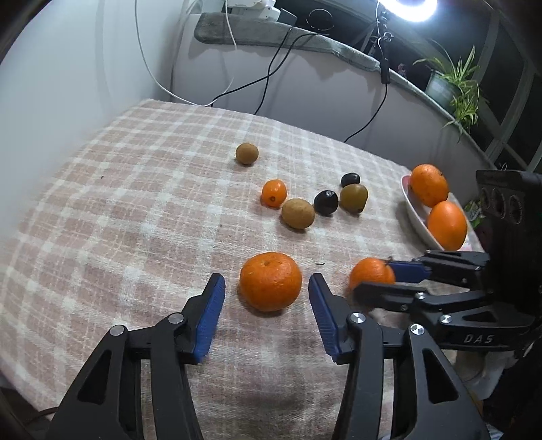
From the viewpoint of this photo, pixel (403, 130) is 45.3 cm away.
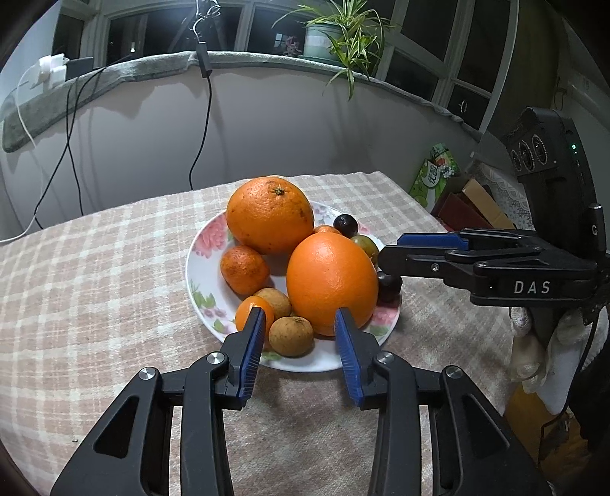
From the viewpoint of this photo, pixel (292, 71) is 34.4 cm away.
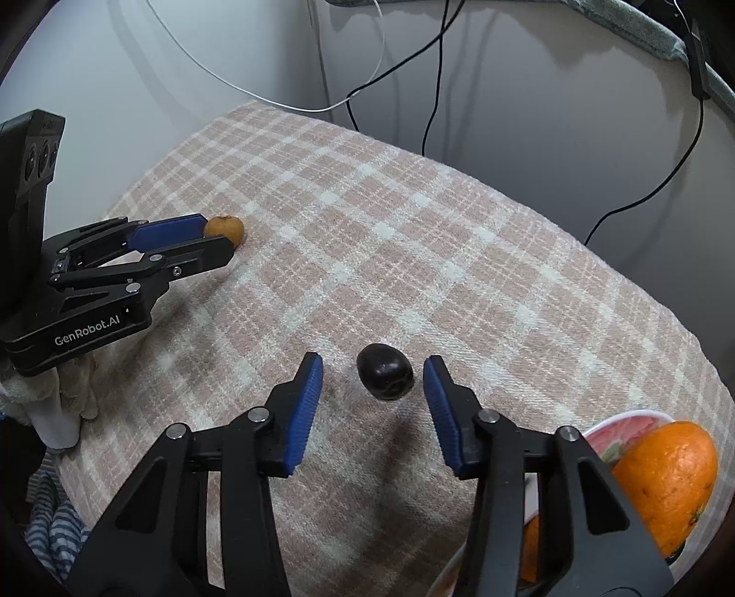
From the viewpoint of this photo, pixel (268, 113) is 26.5 cm away.
